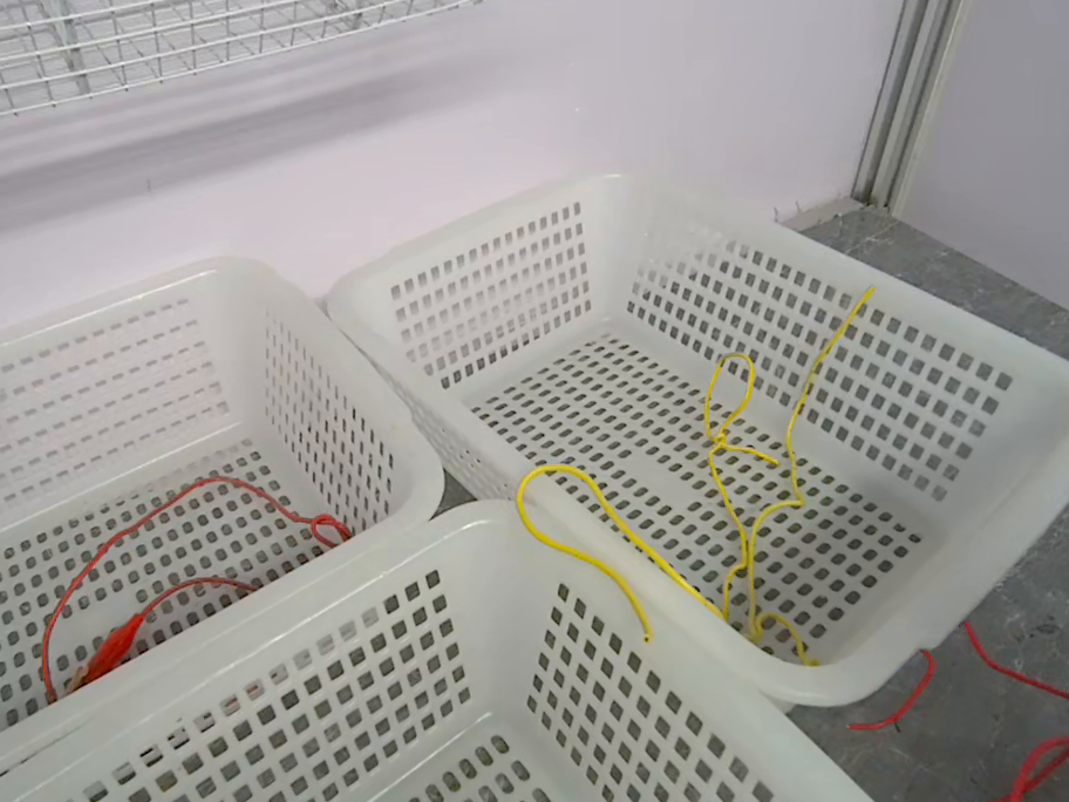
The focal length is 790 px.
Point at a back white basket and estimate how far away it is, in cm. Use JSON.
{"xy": [552, 324], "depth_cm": 58.0}
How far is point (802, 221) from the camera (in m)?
0.740
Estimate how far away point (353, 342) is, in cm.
43.3
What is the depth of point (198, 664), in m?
0.300
